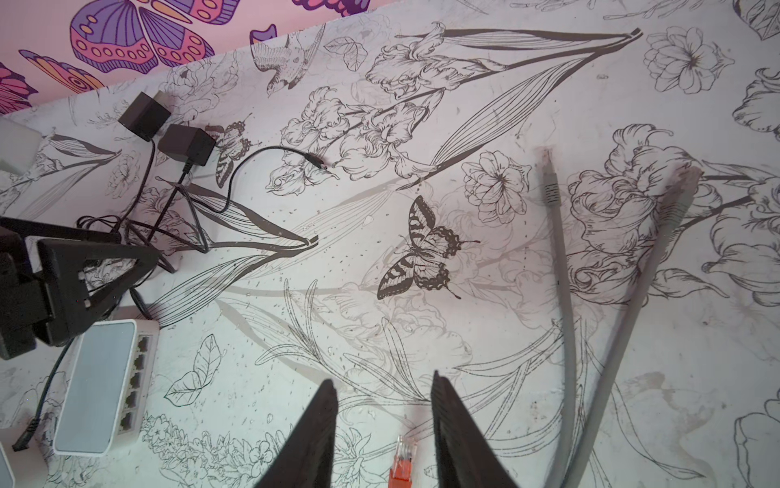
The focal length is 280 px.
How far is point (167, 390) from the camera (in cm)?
25.3
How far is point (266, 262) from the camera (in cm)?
26.7
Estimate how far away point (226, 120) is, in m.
0.343
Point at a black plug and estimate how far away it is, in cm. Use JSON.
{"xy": [144, 116], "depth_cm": 35.2}
